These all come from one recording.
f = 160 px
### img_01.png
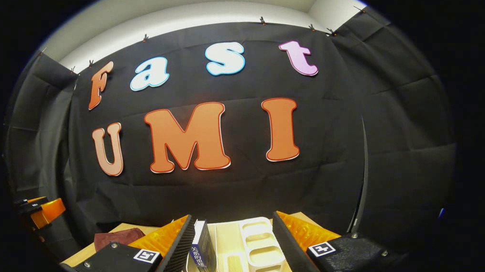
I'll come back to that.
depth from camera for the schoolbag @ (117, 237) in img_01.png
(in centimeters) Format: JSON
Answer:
{"value_cm": 35.3}
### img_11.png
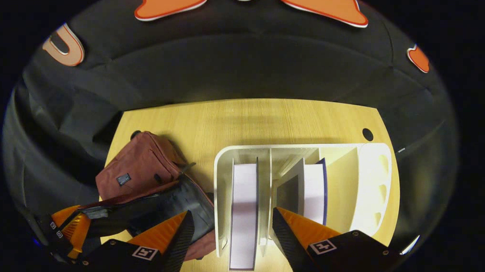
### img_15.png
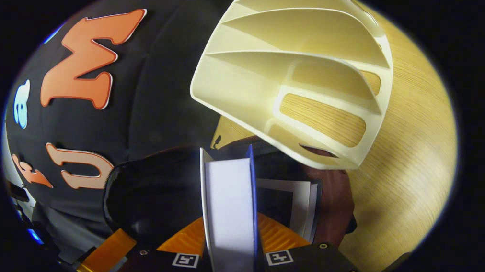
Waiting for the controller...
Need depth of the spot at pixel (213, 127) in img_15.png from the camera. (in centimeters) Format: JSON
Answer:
{"value_cm": 57.2}
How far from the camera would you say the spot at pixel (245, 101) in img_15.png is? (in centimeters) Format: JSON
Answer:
{"value_cm": 27.0}
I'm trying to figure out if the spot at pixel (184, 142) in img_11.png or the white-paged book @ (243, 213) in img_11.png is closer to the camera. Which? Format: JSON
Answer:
{"value": "white-paged book @ (243, 213) in img_11.png"}
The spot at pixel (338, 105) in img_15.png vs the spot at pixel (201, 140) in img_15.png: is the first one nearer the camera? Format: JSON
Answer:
{"value": true}
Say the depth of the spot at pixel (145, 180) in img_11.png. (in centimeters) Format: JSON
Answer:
{"value_cm": 33.3}
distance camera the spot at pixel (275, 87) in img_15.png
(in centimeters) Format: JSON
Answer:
{"value_cm": 29.4}
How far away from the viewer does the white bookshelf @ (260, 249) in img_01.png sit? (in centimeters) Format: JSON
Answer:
{"value_cm": 33.7}
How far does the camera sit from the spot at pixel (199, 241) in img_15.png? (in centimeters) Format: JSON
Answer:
{"value_cm": 8.1}
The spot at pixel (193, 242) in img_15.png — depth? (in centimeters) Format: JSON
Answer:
{"value_cm": 7.9}
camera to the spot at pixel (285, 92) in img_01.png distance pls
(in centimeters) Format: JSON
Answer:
{"value_cm": 73.8}
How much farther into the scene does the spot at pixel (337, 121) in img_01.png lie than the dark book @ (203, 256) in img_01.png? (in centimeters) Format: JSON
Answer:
{"value_cm": 52.0}
